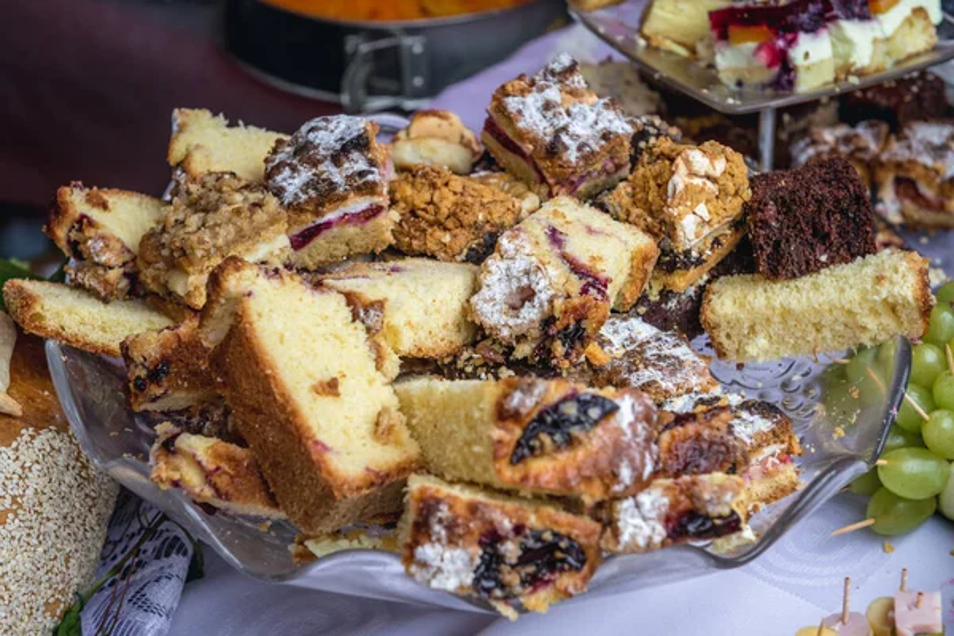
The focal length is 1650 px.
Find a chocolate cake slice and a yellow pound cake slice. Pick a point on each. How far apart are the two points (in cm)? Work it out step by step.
Chocolate cake slice: pixel (810, 218), depth ~ 68.8 cm
Yellow pound cake slice: pixel (309, 395), depth ~ 59.4 cm
Offset in the image plane ~ 21.1 cm
Depth offset = 68.8 - 59.4 = 9.4 cm
Total distance = sqrt(offset in the image plane**2 + depth offset**2) = sqrt(21.1**2 + 9.4**2) = 23.1 cm
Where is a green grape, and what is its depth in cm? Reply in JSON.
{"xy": [913, 473], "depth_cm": 65.1}
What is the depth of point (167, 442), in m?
0.602
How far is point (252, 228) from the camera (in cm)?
65.9
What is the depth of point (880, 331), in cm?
67.7
